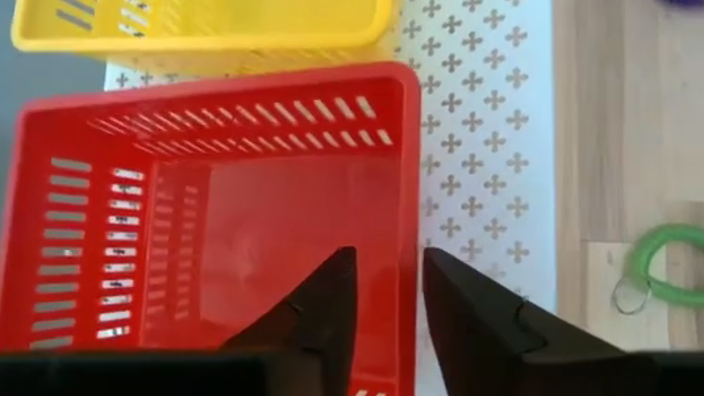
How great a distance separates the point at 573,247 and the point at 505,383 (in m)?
0.238

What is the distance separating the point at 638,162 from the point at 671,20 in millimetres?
92

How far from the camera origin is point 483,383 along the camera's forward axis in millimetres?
70

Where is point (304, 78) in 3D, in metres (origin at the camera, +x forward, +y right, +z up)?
(0.121, -0.013, 0.034)

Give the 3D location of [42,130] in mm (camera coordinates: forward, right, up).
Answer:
(159, -117, 25)

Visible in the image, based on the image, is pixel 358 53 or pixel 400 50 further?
pixel 400 50

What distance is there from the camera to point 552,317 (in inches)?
2.67

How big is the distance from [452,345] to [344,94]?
0.075 m

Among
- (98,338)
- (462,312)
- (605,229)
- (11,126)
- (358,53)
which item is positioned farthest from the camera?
(11,126)

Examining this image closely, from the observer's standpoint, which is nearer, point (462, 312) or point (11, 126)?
point (462, 312)

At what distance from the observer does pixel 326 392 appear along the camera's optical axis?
65 mm

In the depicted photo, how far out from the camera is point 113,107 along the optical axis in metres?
0.148

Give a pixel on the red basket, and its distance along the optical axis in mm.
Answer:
(213,205), 196 mm

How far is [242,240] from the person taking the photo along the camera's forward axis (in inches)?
7.48

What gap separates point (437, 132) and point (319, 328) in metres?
0.115

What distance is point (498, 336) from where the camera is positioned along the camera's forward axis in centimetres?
6.3

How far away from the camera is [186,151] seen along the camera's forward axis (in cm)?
18.8

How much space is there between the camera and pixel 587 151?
0.271 metres
